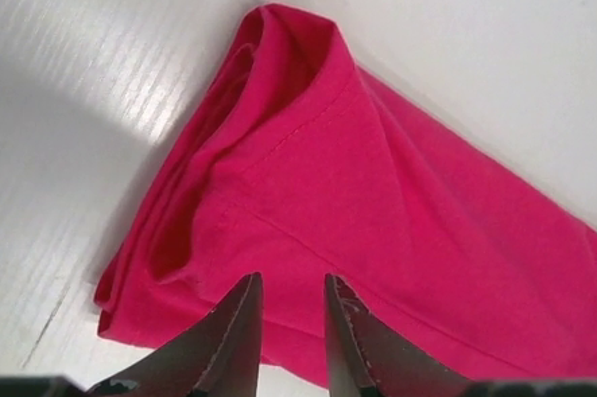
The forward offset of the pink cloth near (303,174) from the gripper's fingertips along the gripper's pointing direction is 7.6cm.
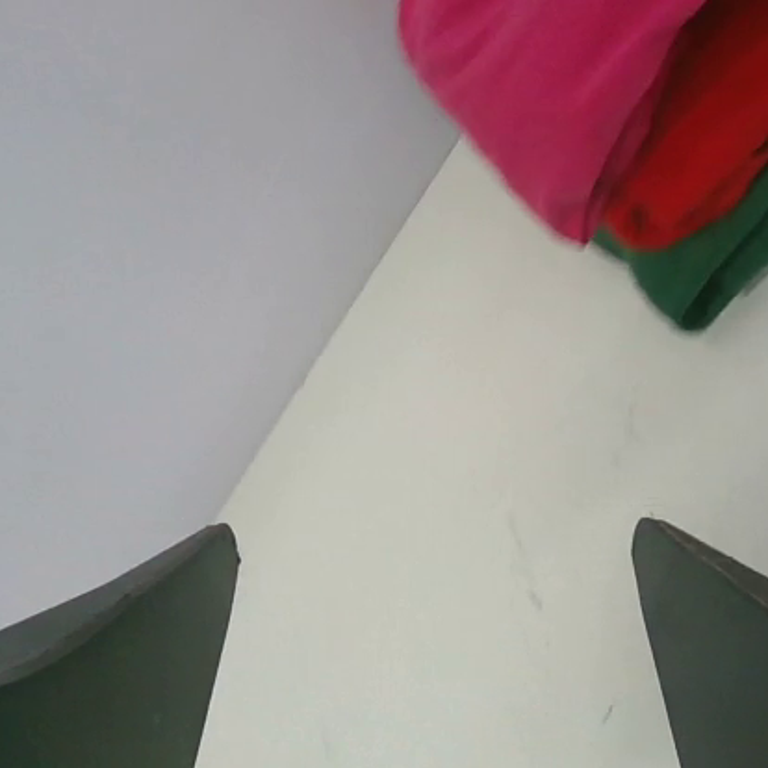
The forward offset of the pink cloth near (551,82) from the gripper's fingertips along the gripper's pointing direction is 22.5cm.
